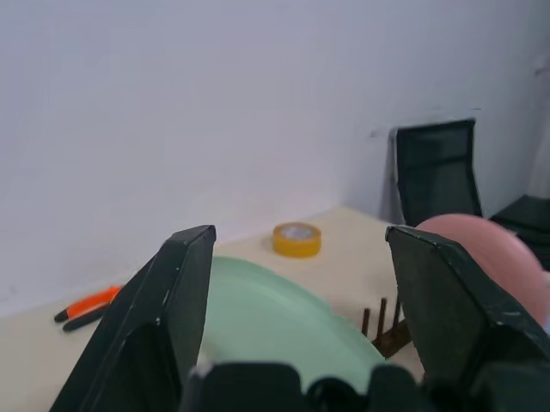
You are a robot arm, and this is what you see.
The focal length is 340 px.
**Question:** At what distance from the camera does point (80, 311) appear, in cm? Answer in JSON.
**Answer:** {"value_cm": 47.9}

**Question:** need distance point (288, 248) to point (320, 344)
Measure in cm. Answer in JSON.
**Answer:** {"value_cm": 31.3}

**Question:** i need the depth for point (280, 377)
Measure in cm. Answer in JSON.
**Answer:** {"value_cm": 5.1}

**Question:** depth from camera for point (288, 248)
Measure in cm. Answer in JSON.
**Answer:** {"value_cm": 65.7}

